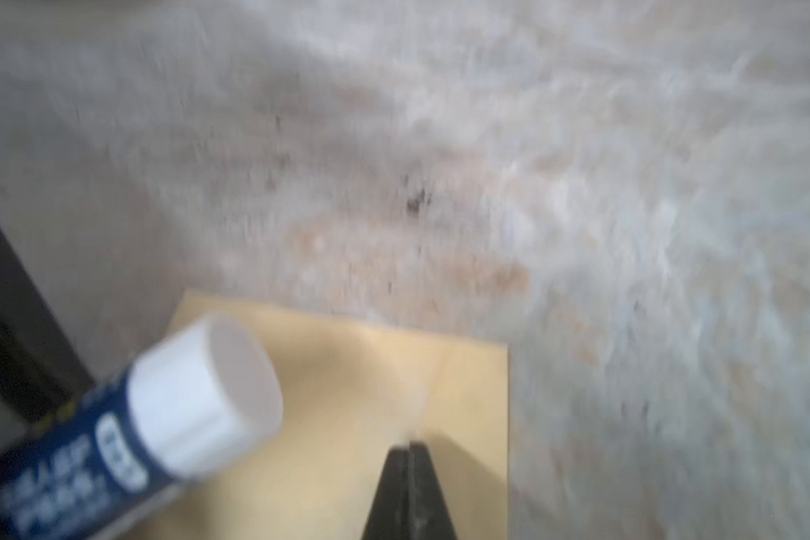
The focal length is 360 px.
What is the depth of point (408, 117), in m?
0.171
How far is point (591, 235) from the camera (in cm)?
14.3
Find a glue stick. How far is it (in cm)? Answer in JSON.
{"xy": [107, 459], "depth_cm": 5.7}
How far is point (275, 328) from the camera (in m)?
0.117
